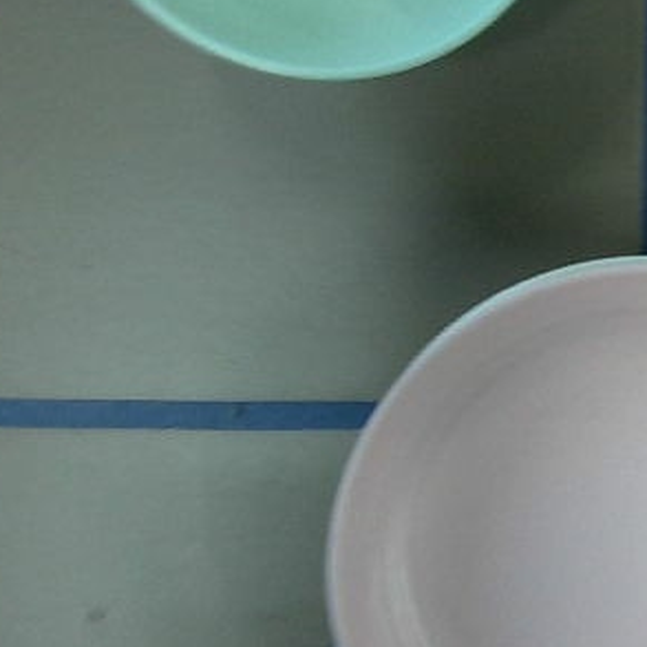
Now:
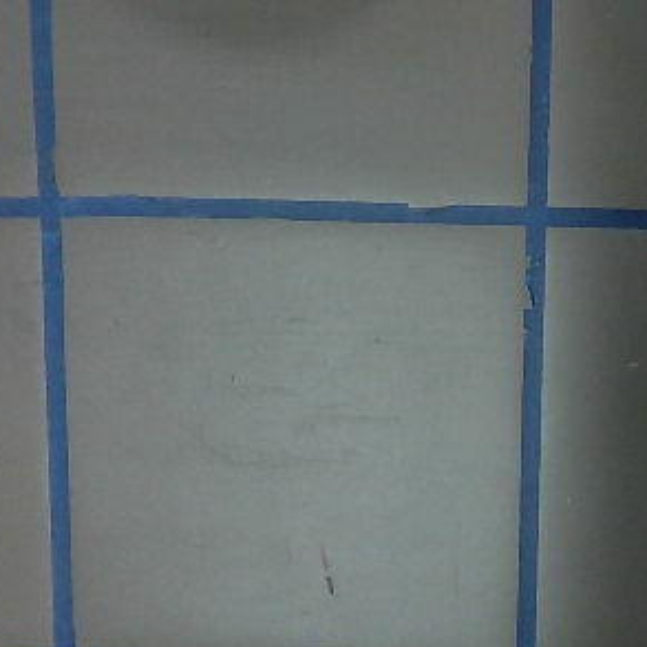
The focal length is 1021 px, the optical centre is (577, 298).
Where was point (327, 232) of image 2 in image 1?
out of view
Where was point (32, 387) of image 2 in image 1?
out of view
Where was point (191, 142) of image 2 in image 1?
out of view
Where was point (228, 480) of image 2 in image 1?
out of view
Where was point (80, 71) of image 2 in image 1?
out of view
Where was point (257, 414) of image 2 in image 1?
out of view
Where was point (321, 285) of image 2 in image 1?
out of view
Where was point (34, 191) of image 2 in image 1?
out of view
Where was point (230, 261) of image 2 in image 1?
out of view
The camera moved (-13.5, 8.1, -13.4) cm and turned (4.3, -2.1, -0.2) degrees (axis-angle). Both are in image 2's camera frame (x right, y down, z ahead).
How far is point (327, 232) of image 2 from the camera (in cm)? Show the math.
Match in image 1: out of view, so can't triangulate
Depth by eye: about 51.1 cm
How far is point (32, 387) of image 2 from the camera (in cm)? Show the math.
Match in image 1: out of view, so can't triangulate
Depth by eye: about 51.9 cm
